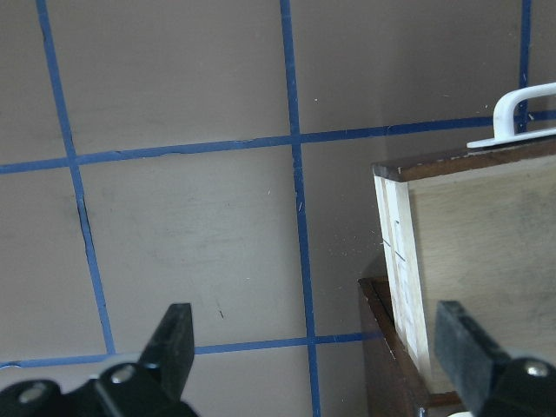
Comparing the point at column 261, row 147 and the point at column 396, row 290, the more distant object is the point at column 261, row 147.
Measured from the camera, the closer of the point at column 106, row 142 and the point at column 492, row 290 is the point at column 492, row 290.
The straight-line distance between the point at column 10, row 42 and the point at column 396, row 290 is 436 millimetres.
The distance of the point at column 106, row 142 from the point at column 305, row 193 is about 215 millimetres.
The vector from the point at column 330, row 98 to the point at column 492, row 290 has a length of 234 millimetres.
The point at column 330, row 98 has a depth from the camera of 416 millimetres.
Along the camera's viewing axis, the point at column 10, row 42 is 401 millimetres out.
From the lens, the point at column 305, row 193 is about 436 millimetres away.
